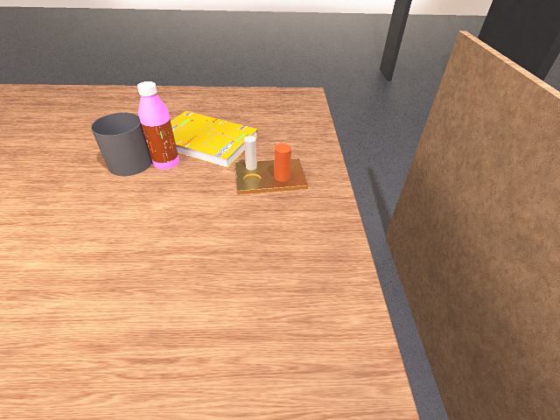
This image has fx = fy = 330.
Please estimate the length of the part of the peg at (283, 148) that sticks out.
about 6.5 centimeters
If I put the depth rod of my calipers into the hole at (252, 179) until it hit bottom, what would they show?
about 0.4 centimeters
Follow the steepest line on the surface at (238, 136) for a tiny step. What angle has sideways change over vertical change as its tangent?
about 90 deg
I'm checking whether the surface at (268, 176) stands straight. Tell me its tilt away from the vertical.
about 90 deg
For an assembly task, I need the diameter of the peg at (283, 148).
about 3.0 centimeters
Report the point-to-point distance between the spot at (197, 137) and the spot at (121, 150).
about 16.2 centimeters
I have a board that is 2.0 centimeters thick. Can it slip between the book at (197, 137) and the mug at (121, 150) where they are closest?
yes
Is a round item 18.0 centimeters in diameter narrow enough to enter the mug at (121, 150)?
no
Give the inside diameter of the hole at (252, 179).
about 3.5 centimeters
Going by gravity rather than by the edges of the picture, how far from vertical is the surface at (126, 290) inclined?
about 90 deg
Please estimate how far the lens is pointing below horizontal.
about 43 deg
